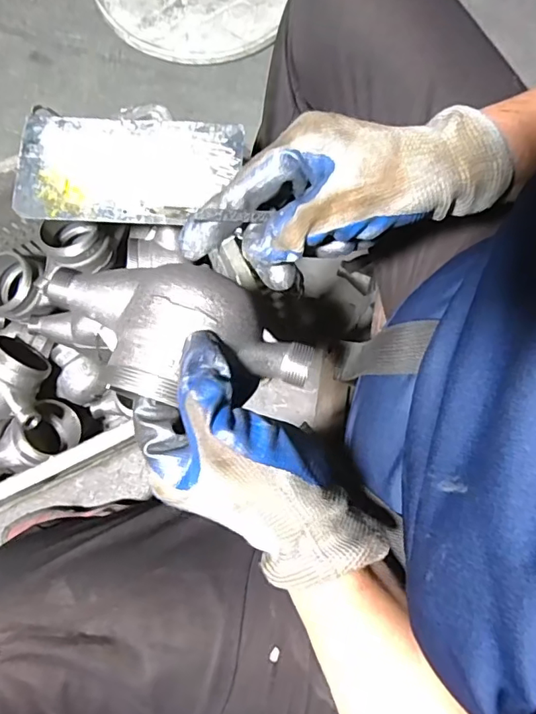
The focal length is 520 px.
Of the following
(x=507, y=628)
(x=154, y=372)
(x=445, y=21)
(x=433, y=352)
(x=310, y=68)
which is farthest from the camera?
(x=310, y=68)

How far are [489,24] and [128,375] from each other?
3.311 ft

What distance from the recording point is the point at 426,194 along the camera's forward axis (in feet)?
0.876

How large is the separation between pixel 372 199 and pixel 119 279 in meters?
0.150

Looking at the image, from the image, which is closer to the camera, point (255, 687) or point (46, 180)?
point (255, 687)

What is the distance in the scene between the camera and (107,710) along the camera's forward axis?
1.016ft

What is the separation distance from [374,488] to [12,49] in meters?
0.932

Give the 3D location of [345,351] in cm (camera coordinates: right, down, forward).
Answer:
(6.0, -0.6, 41.7)

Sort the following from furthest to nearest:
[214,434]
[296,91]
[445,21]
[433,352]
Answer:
[296,91] > [445,21] > [433,352] > [214,434]

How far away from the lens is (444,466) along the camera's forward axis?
0.228m

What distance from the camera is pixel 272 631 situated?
0.329 meters

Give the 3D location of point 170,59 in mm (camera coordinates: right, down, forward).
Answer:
(-165, -506, 840)

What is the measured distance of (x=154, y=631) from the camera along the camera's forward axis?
313 mm

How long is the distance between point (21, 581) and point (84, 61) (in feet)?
2.763

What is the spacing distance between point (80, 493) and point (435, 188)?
659 millimetres

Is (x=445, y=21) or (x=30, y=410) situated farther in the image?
(x=30, y=410)

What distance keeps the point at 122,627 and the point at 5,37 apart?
95.0 cm

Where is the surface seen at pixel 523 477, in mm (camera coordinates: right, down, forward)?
(89, 42, 191)

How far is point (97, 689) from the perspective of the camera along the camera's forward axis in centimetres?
30.3

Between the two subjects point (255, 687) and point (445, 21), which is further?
point (445, 21)

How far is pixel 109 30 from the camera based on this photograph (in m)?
0.842

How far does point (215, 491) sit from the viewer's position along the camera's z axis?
25.0 centimetres

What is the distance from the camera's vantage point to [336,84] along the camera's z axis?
42.0 cm
